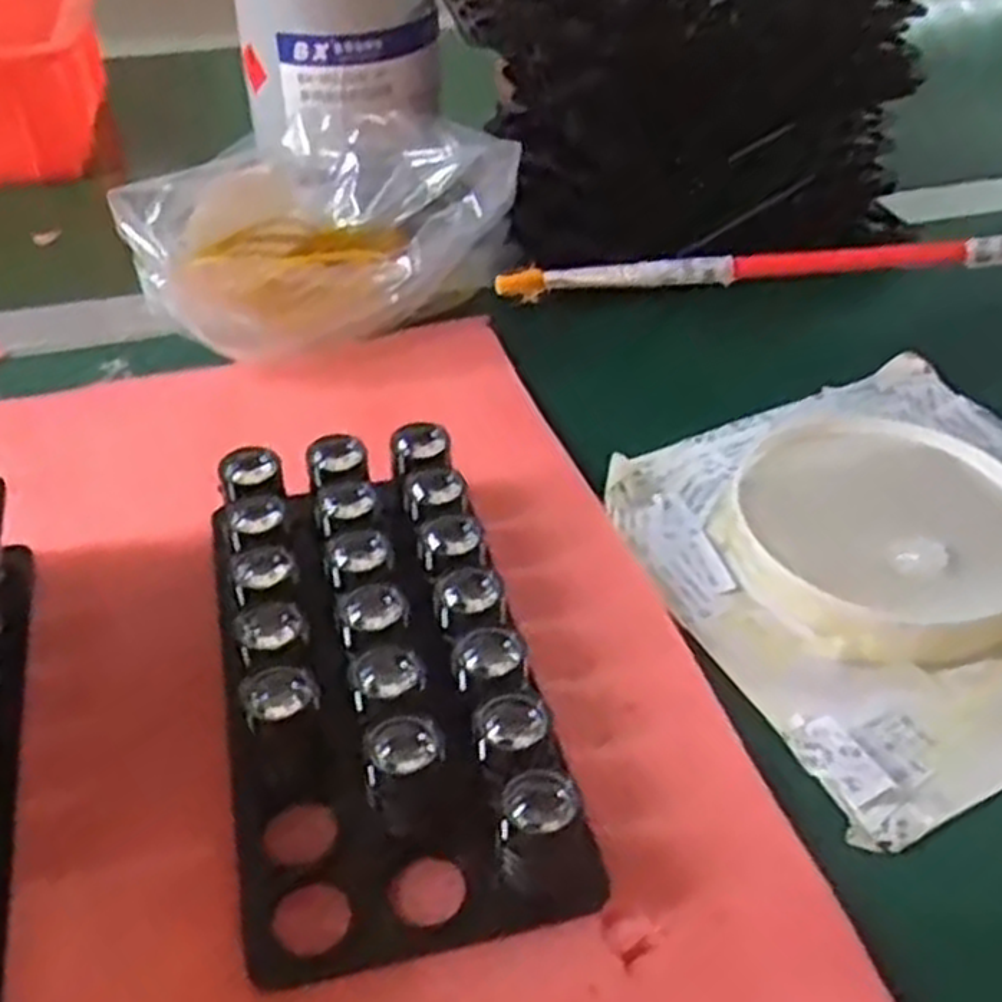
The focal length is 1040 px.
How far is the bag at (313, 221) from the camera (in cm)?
49.8
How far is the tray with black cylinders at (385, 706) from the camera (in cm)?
33.7
